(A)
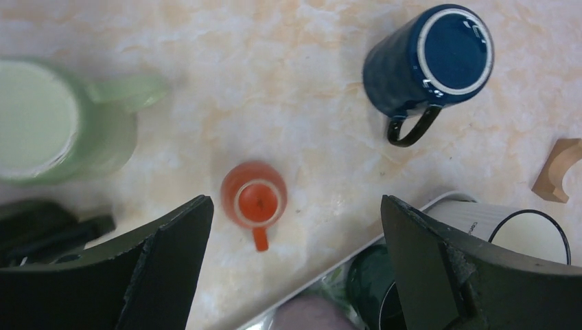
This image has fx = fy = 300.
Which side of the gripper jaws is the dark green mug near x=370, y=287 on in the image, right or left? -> right
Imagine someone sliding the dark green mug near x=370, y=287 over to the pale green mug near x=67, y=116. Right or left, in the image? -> left
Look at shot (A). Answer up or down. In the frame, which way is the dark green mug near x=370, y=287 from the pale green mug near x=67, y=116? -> down
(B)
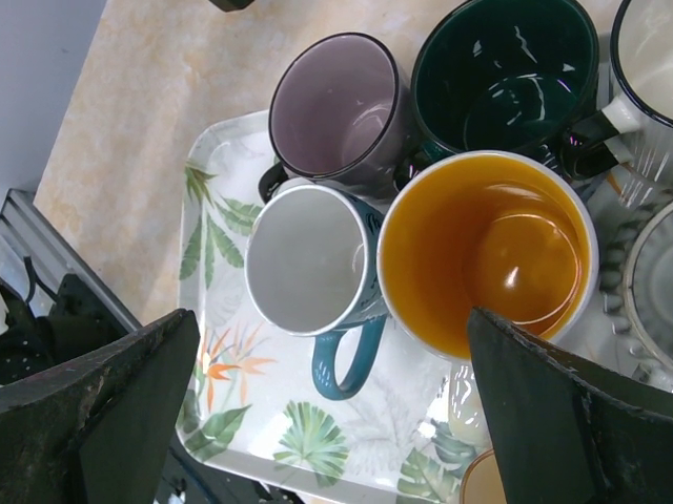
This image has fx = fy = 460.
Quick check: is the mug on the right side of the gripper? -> No.
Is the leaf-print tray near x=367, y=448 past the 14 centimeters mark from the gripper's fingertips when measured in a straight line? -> Yes.
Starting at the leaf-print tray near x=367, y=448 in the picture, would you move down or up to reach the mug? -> up
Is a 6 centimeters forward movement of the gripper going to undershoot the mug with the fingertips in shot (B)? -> Yes.
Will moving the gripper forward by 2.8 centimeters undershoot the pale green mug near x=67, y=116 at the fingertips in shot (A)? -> Yes.
